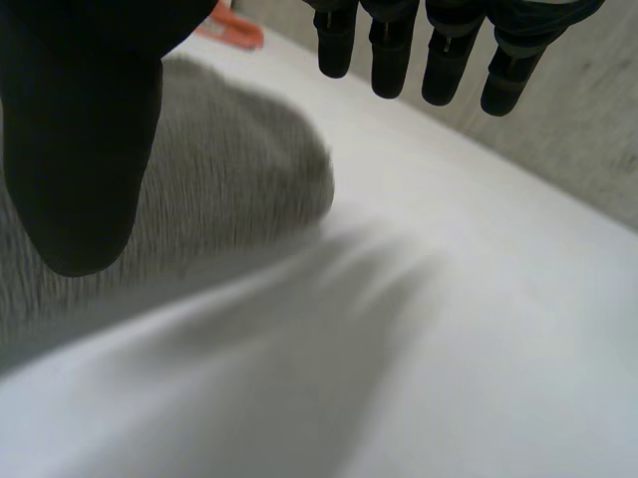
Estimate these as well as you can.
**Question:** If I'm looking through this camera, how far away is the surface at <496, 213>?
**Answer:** I'd say 38.7 cm.

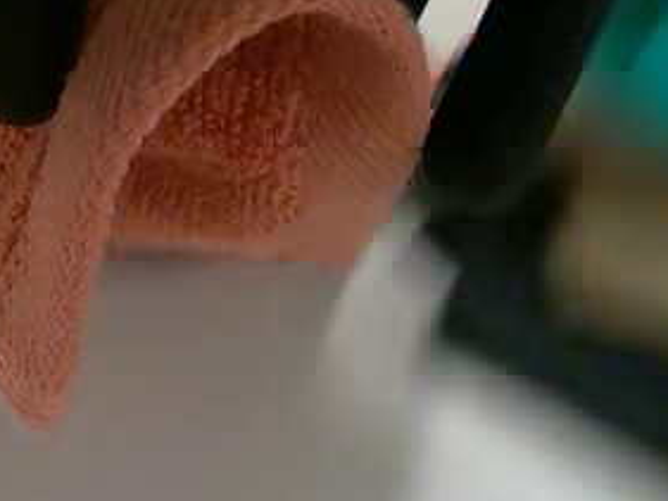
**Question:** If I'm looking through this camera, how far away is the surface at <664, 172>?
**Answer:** I'd say 24.1 cm.

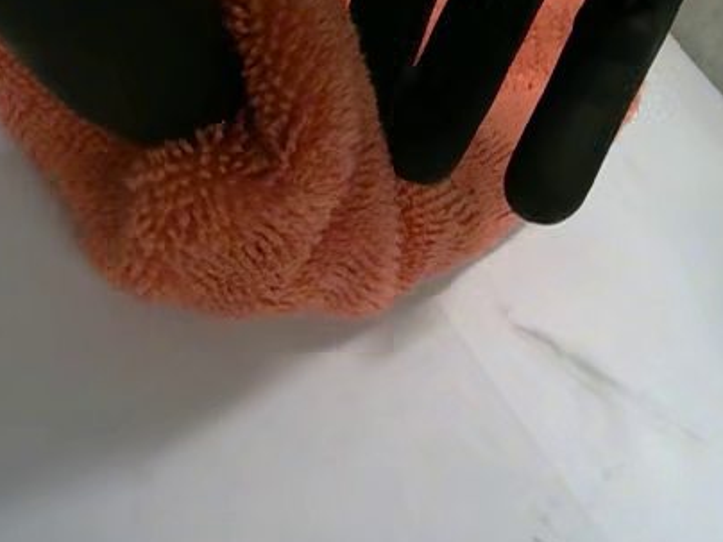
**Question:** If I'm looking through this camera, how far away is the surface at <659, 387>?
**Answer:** I'd say 23.0 cm.

